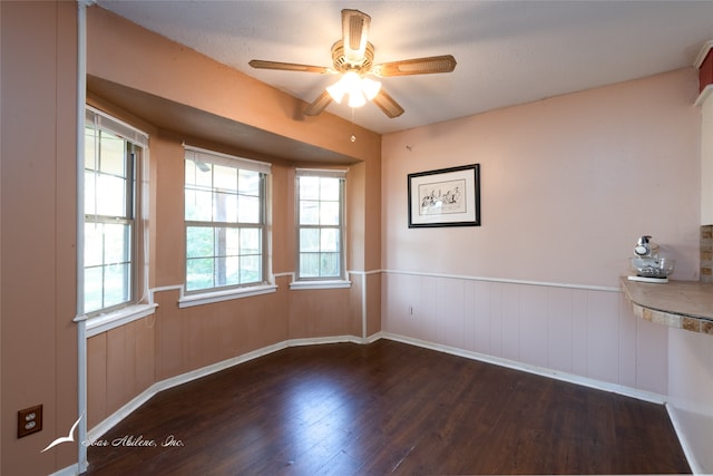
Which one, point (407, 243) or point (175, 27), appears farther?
point (407, 243)

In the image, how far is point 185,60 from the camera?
2.06 meters

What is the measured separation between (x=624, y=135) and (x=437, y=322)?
2.38m

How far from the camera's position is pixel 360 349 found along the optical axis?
3.45 metres

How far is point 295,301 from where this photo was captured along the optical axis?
11.7 ft

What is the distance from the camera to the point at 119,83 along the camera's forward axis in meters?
1.78

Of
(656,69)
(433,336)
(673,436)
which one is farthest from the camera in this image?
(433,336)

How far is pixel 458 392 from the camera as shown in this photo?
8.17 ft

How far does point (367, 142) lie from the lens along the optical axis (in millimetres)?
3645

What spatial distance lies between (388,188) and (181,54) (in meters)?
2.46

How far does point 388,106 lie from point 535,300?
2.20 metres

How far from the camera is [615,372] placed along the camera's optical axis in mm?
2473

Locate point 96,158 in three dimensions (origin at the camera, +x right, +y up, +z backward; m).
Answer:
(-1.70, 0.52, -1.99)

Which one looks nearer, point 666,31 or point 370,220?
point 666,31

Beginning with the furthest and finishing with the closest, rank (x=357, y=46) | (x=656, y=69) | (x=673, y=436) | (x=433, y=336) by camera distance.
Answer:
1. (x=433, y=336)
2. (x=656, y=69)
3. (x=673, y=436)
4. (x=357, y=46)

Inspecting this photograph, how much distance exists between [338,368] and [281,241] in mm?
1479

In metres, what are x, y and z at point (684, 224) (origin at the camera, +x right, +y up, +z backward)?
(2.41, 0.10, -2.24)

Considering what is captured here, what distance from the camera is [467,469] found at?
166 centimetres

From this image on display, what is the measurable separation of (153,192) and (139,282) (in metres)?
0.72

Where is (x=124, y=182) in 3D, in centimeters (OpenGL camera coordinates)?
(-173, 42, -228)

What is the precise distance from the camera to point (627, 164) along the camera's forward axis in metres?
2.44

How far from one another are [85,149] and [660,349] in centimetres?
410

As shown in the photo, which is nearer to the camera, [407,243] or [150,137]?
[150,137]
